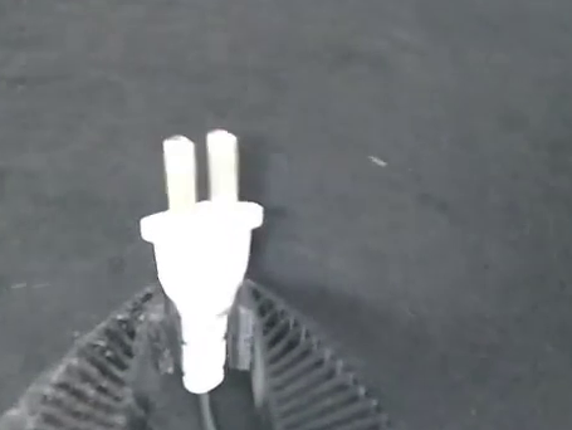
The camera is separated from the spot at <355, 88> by 5.0 in.
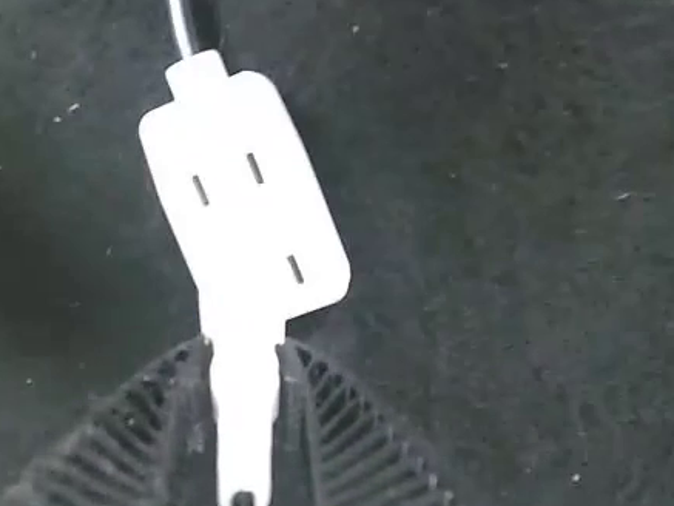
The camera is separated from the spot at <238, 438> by 4.6 in.
